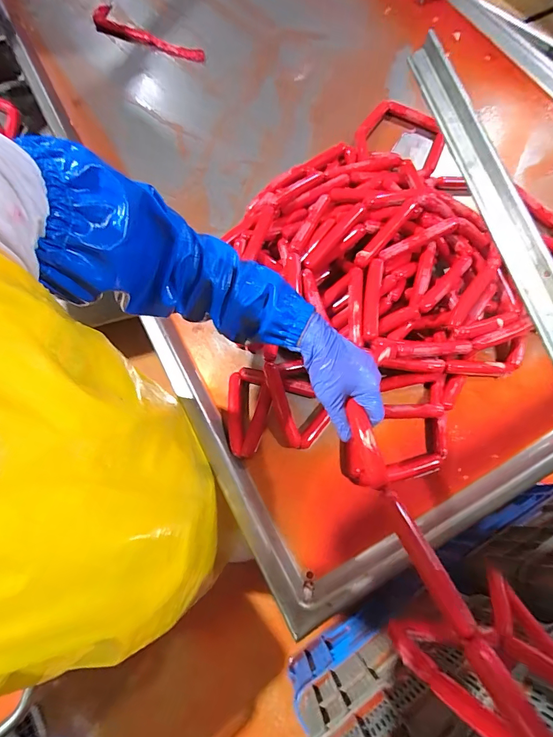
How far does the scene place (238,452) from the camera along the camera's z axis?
0.620m

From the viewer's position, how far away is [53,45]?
3.464ft

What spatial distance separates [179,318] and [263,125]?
0.568 meters

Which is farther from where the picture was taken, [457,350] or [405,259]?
[405,259]

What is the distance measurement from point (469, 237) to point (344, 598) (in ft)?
2.026

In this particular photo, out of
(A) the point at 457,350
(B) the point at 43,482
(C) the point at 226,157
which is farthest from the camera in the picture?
(C) the point at 226,157

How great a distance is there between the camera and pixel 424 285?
2.189 feet

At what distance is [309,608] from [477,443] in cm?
37.2

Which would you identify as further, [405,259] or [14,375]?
[405,259]

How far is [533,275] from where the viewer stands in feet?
0.958

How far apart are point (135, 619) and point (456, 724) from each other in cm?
57.4

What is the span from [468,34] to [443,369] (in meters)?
1.016

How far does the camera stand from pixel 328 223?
69.2 centimetres

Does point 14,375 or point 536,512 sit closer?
point 14,375

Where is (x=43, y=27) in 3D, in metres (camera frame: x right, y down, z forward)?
(-0.637, -0.934, 1.069)

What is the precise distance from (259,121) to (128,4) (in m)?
0.679

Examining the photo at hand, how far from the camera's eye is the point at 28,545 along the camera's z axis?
20.8 centimetres

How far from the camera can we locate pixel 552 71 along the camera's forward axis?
1034 mm

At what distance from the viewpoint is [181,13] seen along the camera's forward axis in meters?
1.132

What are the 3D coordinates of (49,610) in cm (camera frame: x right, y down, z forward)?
(-13.1, 14.0, 22.6)

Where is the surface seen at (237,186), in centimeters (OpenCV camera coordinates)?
(-8.4, -39.5, 84.8)

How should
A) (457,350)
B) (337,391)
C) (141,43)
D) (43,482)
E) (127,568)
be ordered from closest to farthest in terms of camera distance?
(43,482) → (127,568) → (337,391) → (457,350) → (141,43)

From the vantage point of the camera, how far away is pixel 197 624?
122.5 centimetres
